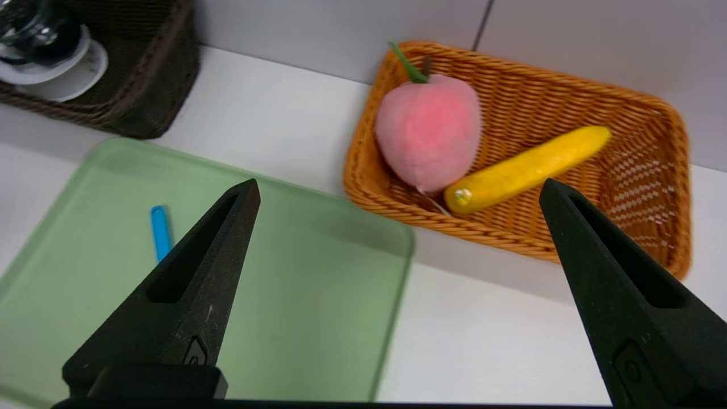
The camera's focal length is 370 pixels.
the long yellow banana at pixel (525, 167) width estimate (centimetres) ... 4
